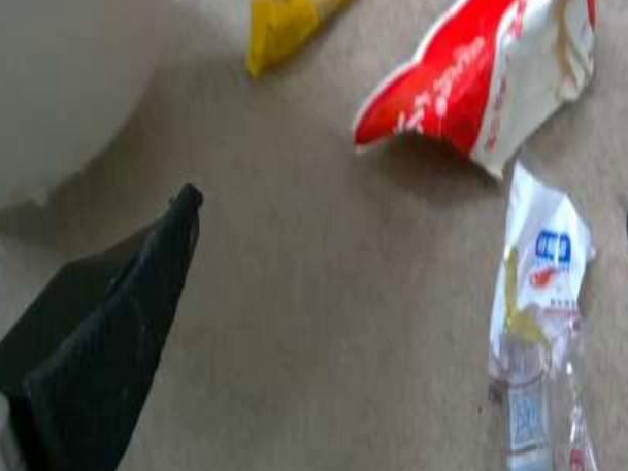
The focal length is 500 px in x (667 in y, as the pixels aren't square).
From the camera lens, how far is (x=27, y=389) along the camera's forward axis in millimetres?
73

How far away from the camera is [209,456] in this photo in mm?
233

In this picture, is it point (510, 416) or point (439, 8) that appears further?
point (439, 8)

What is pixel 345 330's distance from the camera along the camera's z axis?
0.249 metres

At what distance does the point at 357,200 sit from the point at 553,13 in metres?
0.124

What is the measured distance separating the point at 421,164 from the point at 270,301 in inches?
4.04

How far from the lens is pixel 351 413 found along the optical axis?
22.9 centimetres

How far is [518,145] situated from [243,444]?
0.185 meters

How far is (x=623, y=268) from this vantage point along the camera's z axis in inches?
9.30

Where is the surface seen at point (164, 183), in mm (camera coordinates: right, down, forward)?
(-87, -23, 312)

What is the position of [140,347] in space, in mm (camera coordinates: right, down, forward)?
(-31, 16, 98)

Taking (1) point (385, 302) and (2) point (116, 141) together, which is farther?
(2) point (116, 141)

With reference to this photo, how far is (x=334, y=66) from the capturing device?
1.096 feet

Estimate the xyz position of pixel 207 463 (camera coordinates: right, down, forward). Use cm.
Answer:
(-4.6, 7.6, 23.1)

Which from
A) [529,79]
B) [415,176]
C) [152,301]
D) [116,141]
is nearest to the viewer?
[152,301]

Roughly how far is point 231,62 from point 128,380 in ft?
0.918

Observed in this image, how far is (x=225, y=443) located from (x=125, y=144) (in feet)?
0.549

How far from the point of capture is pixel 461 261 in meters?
0.254

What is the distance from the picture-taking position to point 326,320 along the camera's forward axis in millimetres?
253

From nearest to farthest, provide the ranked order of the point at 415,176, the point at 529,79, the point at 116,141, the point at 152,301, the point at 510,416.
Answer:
the point at 152,301, the point at 510,416, the point at 529,79, the point at 415,176, the point at 116,141

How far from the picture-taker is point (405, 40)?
1.086ft

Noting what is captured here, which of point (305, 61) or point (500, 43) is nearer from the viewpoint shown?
point (500, 43)

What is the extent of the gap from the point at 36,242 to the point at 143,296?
0.786 ft
